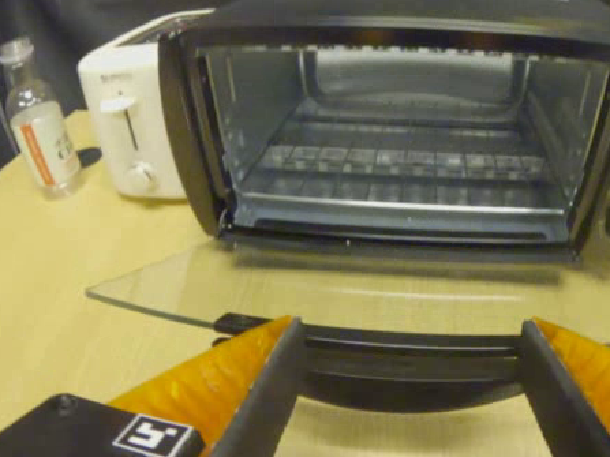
distance from the point at (244, 164) to the point at (255, 124) in centimetres? Answer: 4.1 centimeters
i need the depth for the point at (223, 426)
Use centimetres. Answer: 9.5 centimeters
How far into the scene is the point at (201, 216), counting from the camera in centimetres? Answer: 31.8 centimeters
